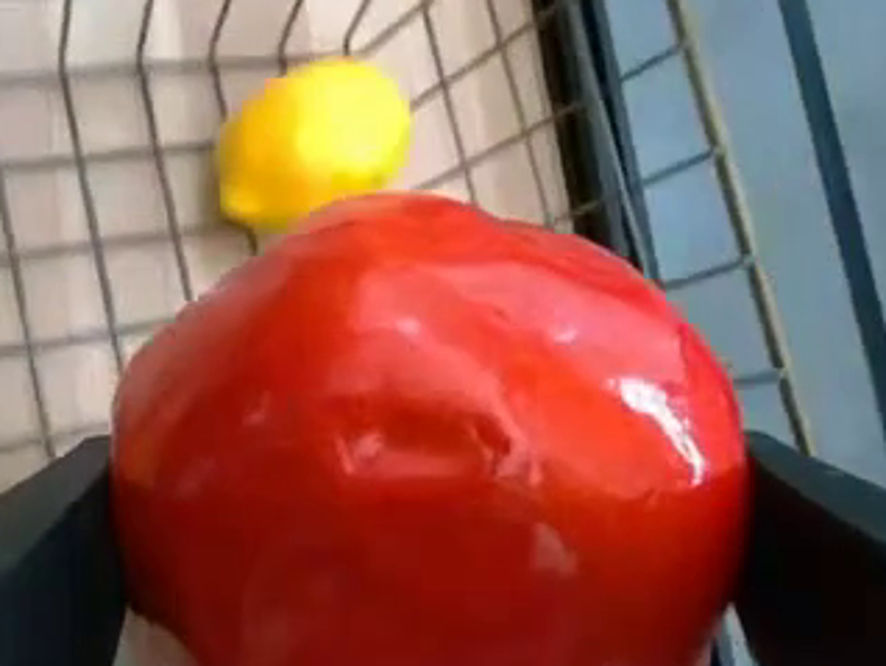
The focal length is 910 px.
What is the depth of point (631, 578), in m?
0.08
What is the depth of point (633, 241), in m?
0.34
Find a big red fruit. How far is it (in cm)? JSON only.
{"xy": [433, 502], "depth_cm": 8.2}
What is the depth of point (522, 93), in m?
0.35
